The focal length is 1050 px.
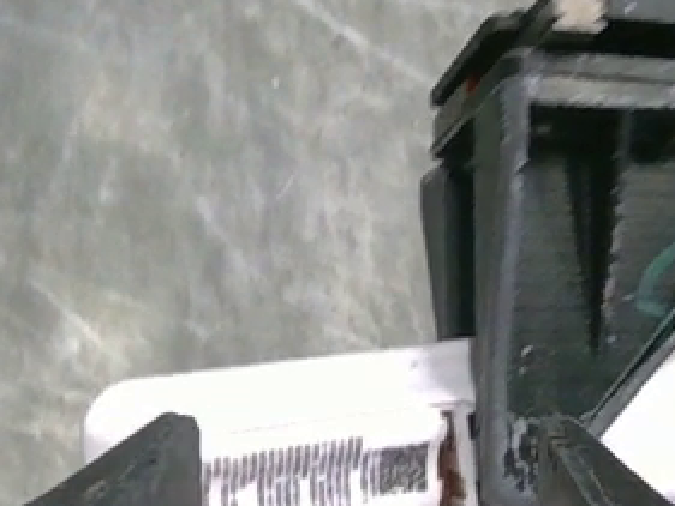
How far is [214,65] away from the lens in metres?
0.46

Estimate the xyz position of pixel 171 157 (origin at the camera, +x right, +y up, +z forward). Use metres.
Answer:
(-0.068, 0.039, 0.437)

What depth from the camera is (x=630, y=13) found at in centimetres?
19.5

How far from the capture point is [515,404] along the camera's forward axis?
0.656 ft

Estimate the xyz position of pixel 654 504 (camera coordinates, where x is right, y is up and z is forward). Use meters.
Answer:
(0.032, -0.025, 0.102)

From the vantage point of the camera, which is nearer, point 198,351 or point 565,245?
point 565,245

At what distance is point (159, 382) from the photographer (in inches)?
8.08

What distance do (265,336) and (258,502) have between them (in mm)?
234

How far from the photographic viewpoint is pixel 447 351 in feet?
0.69

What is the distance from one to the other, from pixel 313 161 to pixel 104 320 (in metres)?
0.12

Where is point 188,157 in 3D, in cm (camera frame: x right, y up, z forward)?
(-6.1, 3.9, 44.0)

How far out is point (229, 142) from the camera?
448 millimetres

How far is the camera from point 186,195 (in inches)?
17.10

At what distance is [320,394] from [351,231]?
0.846 ft

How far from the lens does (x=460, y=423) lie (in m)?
0.20

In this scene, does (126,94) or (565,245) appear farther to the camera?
(126,94)

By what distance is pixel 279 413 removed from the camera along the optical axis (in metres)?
0.20

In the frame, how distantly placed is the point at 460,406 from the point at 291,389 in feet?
0.11

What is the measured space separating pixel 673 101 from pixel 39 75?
0.30 m

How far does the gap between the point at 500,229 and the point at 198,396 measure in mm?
66
